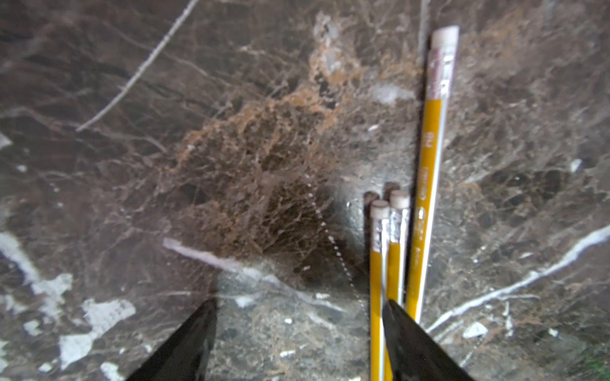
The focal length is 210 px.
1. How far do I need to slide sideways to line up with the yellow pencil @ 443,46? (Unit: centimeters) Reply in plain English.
The horizontal offset in the image from the tool tip to the yellow pencil @ 443,46 is 4.6 cm right.
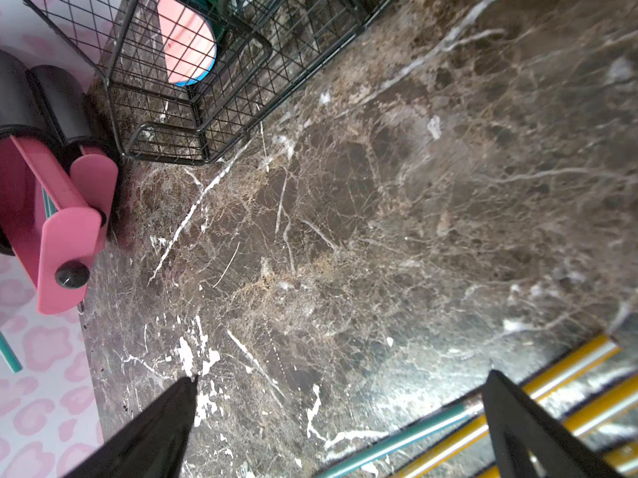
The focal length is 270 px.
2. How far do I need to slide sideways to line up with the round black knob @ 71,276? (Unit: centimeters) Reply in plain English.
The horizontal offset in the image from the tool tip to the round black knob @ 71,276 is 30.5 cm left.
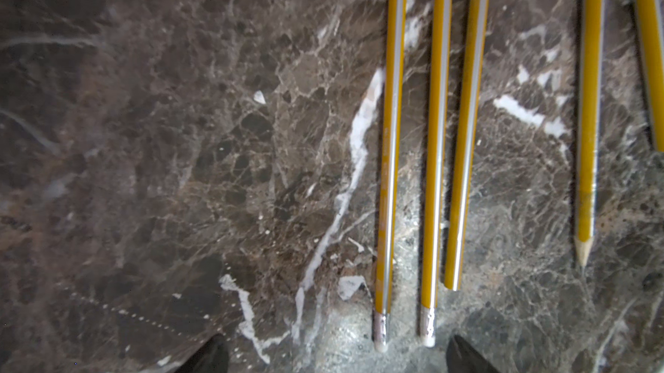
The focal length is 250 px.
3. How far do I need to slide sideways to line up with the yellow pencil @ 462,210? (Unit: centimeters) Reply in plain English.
The horizontal offset in the image from the tool tip to the yellow pencil @ 462,210 is 5.9 cm right.
